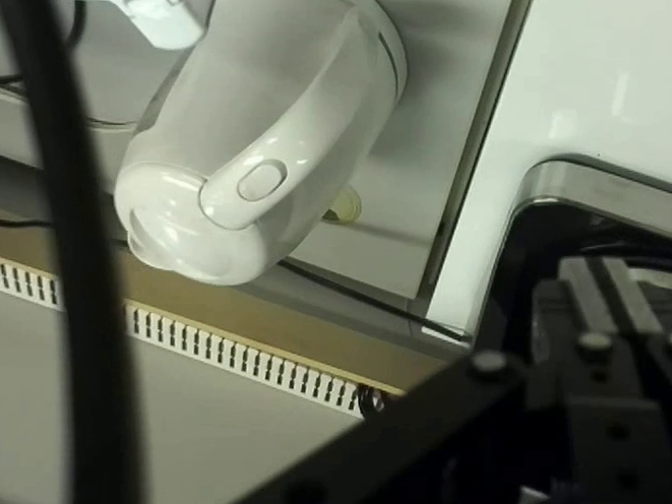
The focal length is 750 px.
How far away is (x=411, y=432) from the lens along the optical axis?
0.344 ft

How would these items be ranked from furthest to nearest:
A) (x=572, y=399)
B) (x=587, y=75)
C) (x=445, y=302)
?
(x=445, y=302) → (x=587, y=75) → (x=572, y=399)

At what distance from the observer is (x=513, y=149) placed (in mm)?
483

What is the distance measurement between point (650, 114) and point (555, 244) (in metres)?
0.098

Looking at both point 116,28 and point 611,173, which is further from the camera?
point 116,28

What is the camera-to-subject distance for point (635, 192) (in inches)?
17.15

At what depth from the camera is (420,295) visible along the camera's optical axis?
824mm

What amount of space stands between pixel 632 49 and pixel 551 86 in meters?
0.055

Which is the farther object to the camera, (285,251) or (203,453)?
(203,453)

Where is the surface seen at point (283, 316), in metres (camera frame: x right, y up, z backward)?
(-0.052, -0.066, -0.791)

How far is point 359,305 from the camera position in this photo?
832 millimetres

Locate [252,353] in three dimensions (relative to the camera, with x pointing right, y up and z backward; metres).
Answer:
(-0.080, -0.101, -0.772)

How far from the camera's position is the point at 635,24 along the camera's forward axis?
15.32 inches

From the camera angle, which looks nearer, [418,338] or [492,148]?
[492,148]

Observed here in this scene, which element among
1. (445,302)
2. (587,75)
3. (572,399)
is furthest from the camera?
(445,302)

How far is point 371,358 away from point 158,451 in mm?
217

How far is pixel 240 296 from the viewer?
80.3 centimetres

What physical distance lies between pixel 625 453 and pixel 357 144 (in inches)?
18.58

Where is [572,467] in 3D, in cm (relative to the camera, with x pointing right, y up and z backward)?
(3.0, -2.8, -9.2)

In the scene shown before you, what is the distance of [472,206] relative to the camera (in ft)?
1.756

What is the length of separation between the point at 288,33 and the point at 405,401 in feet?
1.520

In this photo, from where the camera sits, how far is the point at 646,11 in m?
0.383

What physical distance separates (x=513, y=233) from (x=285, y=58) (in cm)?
19.5
